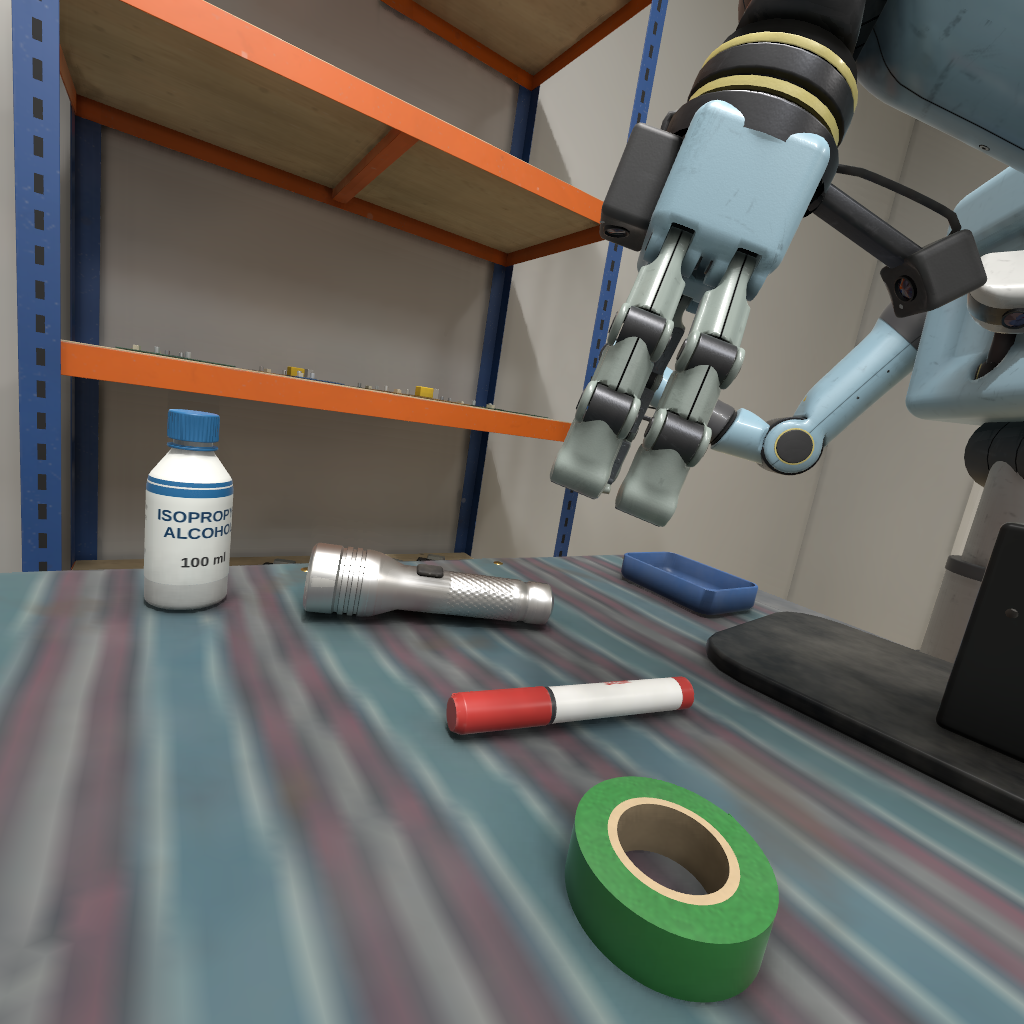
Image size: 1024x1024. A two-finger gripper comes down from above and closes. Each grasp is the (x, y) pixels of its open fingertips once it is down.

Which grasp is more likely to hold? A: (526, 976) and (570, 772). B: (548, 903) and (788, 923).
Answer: B

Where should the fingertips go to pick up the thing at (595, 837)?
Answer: [[542, 824], [808, 961]]

